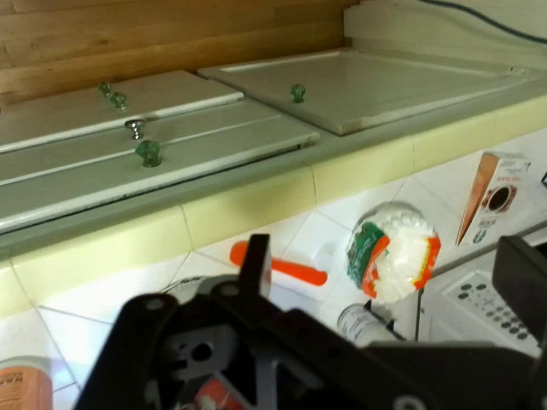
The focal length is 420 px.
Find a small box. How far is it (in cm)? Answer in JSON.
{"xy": [502, 168], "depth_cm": 65.5}
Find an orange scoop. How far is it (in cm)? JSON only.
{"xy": [297, 271], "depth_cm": 53.2}
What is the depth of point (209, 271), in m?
0.474
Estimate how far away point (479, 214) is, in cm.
67.9
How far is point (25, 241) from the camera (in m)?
0.402
